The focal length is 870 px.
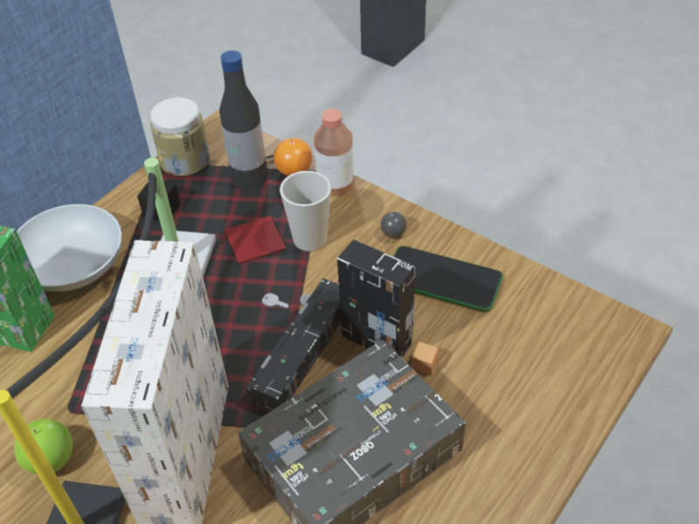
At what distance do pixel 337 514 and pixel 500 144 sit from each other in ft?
6.424

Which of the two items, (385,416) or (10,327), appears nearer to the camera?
(385,416)

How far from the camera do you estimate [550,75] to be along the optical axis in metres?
2.964

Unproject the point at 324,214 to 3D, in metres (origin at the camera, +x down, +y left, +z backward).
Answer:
(-0.068, 0.036, -1.248)

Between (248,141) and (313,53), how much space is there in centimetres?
185.6

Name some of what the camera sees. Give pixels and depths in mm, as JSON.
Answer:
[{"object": "bottle", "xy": [241, 126], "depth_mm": 1297}, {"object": "box", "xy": [376, 297], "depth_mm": 1083}]

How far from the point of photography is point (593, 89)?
2.905 metres

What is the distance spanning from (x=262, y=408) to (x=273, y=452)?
0.399 ft

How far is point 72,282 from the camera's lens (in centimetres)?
121.4

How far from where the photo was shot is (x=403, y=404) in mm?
1040

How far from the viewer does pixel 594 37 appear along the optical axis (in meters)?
3.107

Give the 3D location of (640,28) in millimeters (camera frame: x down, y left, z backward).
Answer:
(-842, -1050, -3135)

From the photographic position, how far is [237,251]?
1298 millimetres

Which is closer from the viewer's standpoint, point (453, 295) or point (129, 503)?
point (129, 503)

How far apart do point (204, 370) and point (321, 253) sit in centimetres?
34.7

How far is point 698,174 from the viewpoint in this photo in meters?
2.614

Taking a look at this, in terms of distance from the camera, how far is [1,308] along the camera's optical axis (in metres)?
1.125
